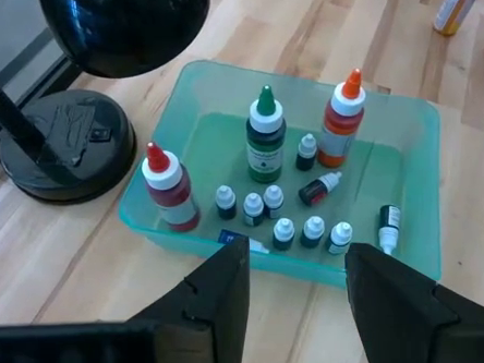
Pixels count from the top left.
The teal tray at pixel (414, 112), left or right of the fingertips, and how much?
13.2 cm right
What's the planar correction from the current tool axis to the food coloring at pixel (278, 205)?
0.3 cm left, then 6.7 cm down
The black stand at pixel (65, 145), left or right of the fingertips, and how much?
21.4 cm left
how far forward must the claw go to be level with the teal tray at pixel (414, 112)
Approx. 25.7 cm
